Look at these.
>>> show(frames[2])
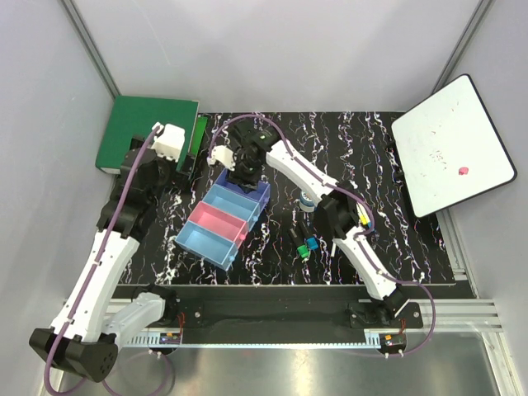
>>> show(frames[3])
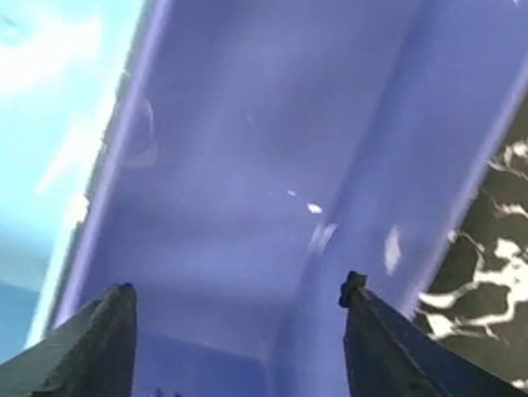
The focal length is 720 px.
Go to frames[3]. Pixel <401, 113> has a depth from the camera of 0.201 meters.
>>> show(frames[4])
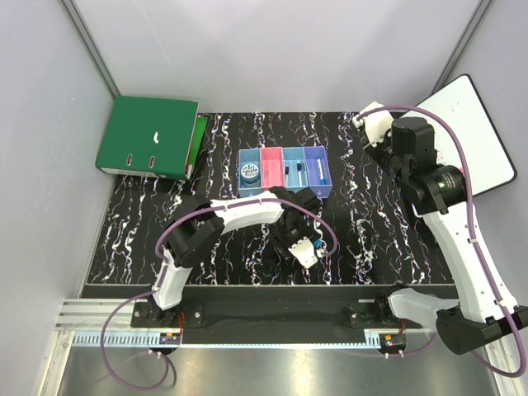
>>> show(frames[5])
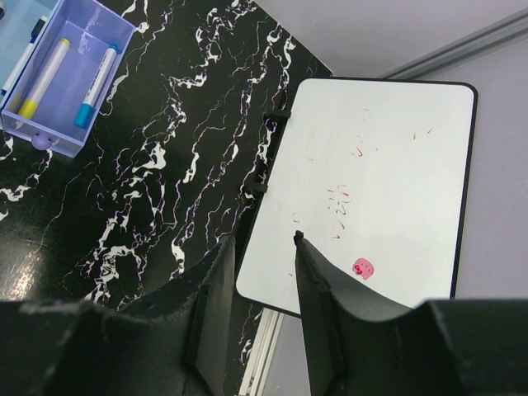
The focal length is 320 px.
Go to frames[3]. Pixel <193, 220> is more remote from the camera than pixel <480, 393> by 0.133 meters.
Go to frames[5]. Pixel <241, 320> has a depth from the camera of 0.523 meters.
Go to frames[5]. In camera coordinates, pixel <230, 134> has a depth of 0.542 meters.
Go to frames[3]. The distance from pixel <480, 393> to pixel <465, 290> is 0.157 meters.
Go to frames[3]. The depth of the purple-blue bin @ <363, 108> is 0.212 meters.
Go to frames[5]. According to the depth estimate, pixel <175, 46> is 0.497 meters from the camera.
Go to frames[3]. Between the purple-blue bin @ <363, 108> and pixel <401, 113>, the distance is 0.015 meters.
